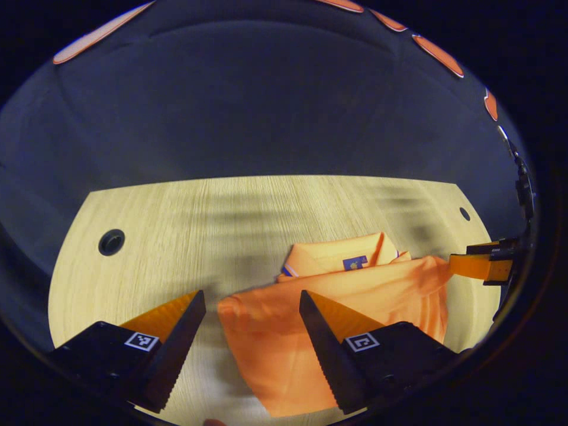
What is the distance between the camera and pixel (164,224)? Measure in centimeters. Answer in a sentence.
Pixel (164,224) sits 26.5 centimeters from the camera.
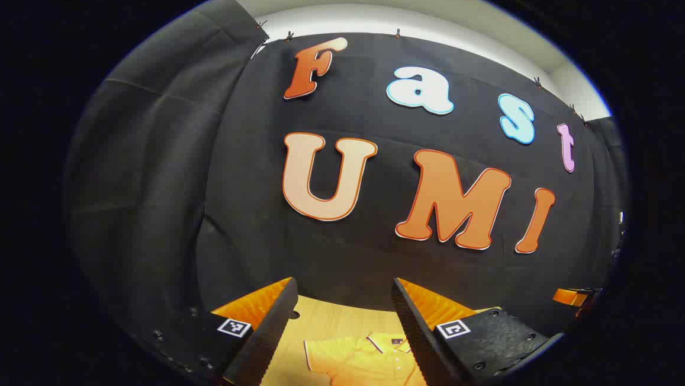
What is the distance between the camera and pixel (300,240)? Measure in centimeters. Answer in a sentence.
Pixel (300,240) sits 67.9 centimeters from the camera.
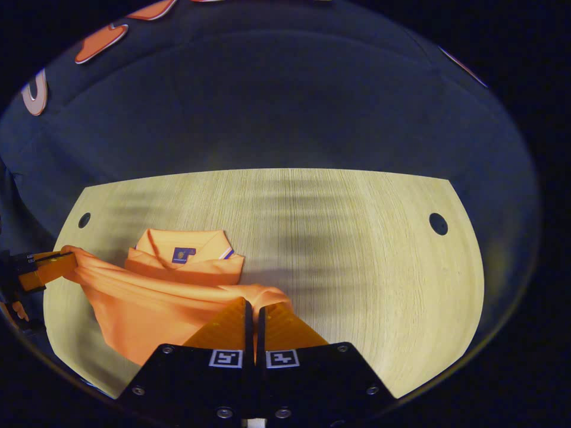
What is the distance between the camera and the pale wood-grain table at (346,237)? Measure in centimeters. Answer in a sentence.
The pale wood-grain table at (346,237) sits 28.6 centimeters from the camera.
